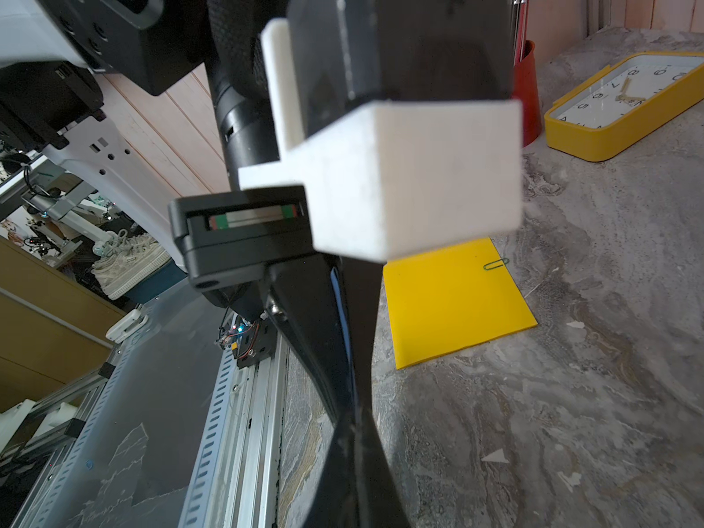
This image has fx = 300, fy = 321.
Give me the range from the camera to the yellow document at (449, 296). I'd say 360mm.
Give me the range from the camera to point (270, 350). I'd say 458mm.
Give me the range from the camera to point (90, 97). I'd say 299mm.
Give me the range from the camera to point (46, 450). I'd say 642mm.
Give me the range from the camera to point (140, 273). I'd say 804mm.
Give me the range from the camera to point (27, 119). I'd say 269mm.
